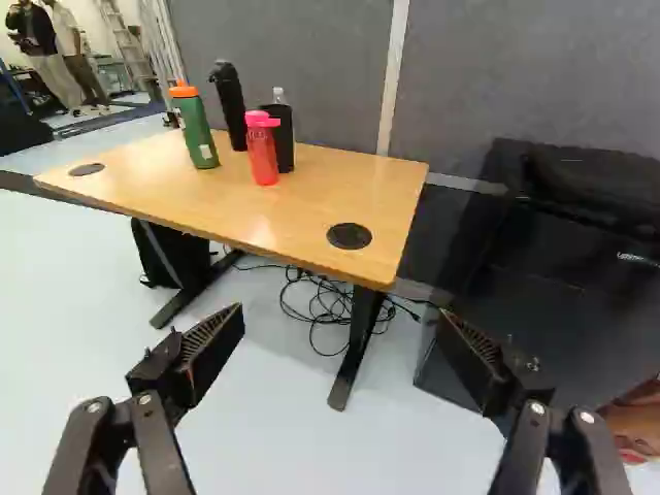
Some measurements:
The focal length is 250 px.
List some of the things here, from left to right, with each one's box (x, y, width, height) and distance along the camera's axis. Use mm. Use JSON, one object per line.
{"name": "ladder", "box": [96, 0, 59, 91], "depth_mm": 5275}
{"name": "black bag", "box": [131, 219, 80, 70], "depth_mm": 1094}
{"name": "green water bottle", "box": [169, 82, 51, 87], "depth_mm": 646}
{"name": "black water bottle", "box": [209, 60, 39, 92], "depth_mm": 732}
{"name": "black cable", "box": [233, 263, 188, 94], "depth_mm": 1202}
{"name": "red water bottle", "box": [245, 110, 35, 76], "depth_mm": 616}
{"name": "black cup", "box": [260, 103, 35, 70], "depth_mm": 681}
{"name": "clear plastic bottle", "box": [273, 87, 16, 18], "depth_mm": 733}

